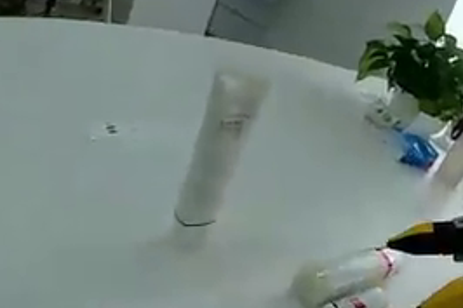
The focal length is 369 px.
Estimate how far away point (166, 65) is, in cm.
78.5
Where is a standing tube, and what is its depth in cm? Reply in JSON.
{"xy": [218, 148], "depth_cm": 30.5}
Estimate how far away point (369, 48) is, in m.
1.006
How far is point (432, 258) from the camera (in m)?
0.500
